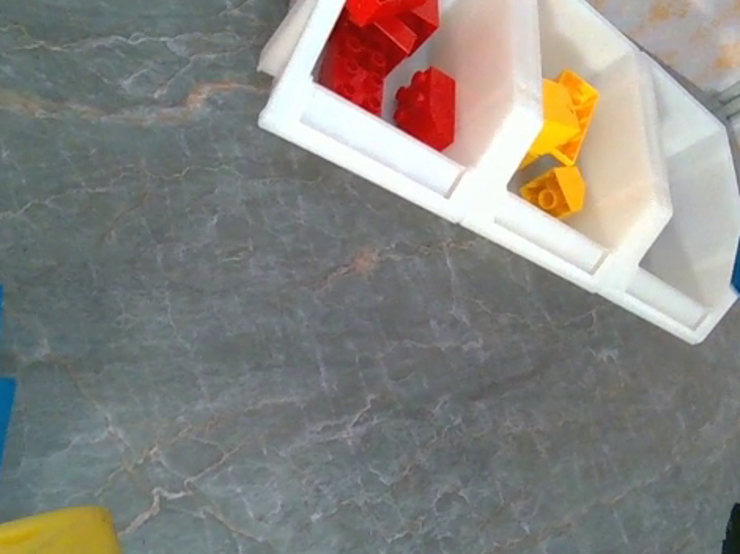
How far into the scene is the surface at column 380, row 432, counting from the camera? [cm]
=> 29.5 cm
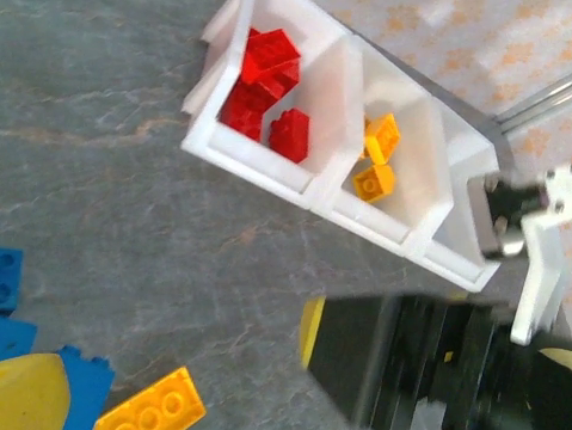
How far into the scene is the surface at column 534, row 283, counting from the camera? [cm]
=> 19.6 cm
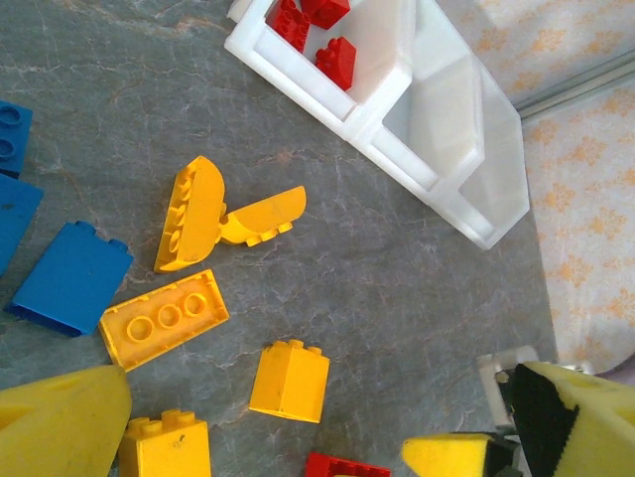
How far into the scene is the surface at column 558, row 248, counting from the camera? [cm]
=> 70.4 cm
